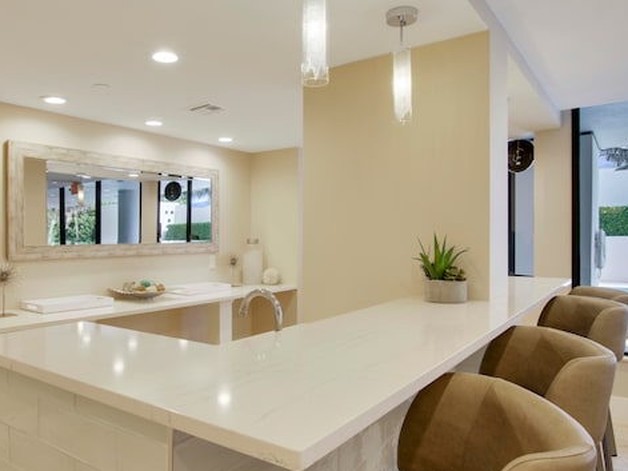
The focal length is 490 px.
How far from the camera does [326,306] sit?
2666 mm

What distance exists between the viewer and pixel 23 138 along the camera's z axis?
128 inches

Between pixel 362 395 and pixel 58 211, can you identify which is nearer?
pixel 362 395

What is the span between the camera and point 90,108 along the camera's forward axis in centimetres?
334

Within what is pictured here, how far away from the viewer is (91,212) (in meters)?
3.69

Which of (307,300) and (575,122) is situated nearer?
(307,300)

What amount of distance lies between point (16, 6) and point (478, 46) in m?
1.89

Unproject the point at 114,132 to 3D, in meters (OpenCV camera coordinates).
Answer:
(-1.60, -0.82, 3.87)

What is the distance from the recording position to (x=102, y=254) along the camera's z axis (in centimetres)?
373

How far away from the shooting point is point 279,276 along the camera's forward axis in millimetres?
5051

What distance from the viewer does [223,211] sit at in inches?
194

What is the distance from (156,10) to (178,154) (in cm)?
257

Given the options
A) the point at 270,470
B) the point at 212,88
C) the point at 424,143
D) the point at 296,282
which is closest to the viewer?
the point at 270,470

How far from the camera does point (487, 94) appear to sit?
7.31 feet

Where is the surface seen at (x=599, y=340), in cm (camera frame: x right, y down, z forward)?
(119, 44, 217)

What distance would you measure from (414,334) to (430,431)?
0.29 m

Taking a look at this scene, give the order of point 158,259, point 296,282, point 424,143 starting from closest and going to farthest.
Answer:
1. point 424,143
2. point 158,259
3. point 296,282

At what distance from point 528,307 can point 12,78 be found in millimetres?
2840

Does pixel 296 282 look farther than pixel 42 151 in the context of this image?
Yes

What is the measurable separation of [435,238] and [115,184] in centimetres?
270

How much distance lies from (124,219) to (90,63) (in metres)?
1.70

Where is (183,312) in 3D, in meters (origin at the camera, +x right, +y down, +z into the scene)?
(-1.18, 0.70, 4.34)

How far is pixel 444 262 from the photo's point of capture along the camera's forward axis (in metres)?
2.17
